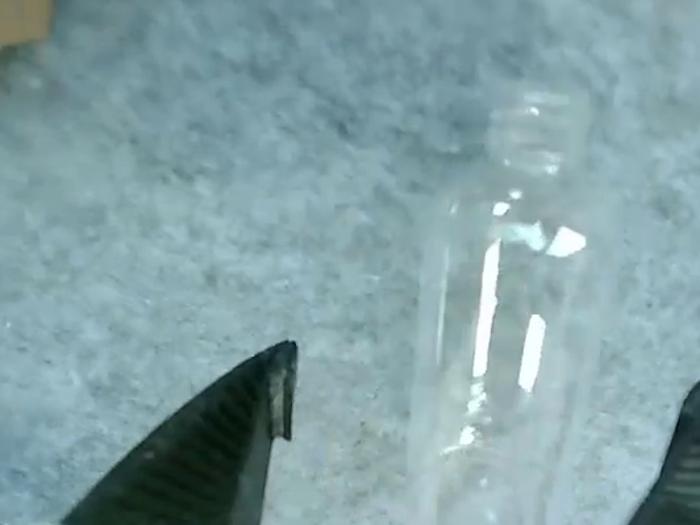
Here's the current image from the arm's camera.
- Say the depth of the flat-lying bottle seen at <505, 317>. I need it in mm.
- Approximately 160 millimetres.
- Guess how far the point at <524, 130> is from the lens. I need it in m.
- Approximately 0.137 metres.
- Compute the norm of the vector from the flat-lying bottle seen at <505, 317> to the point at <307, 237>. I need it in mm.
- Approximately 58 millimetres.
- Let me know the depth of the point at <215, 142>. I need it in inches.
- Approximately 5.6 inches.
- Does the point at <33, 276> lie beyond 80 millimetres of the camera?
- Yes.
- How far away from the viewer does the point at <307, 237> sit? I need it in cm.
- Approximately 15.2 centimetres.
